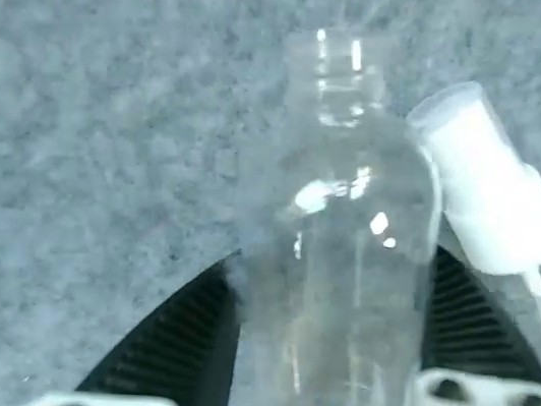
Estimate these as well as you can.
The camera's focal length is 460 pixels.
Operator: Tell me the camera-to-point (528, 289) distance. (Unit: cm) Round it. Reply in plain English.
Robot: Roughly 13 centimetres.
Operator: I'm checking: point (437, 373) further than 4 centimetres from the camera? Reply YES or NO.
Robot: YES
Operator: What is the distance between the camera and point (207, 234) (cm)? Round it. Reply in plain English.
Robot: Roughly 12 centimetres from the viewpoint.
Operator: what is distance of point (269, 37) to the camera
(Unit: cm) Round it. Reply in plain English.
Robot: Maybe 10 centimetres.
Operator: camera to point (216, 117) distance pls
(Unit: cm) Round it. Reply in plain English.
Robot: Roughly 11 centimetres.
